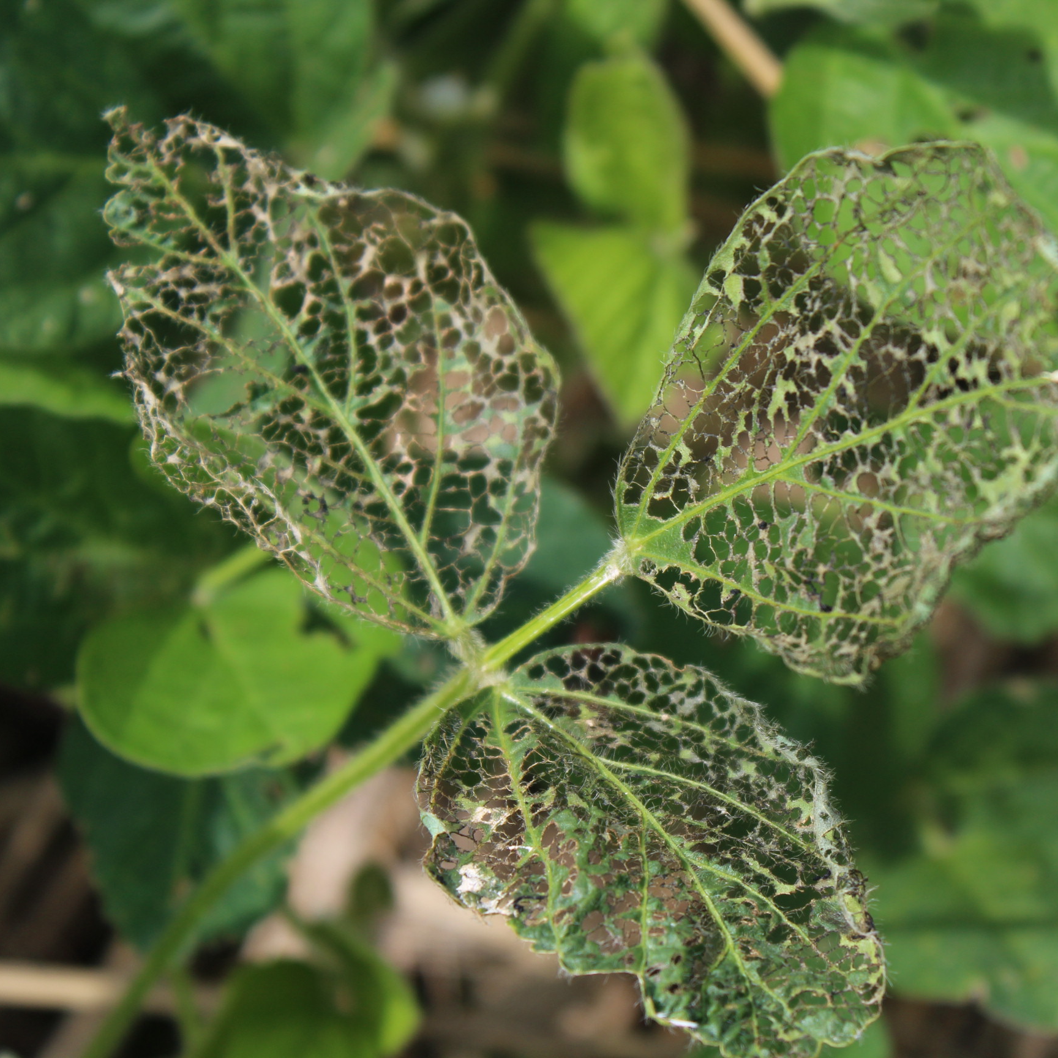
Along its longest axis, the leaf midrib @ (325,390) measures 7.8 centimeters.
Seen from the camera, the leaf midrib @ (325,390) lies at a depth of 22.2 centimeters.
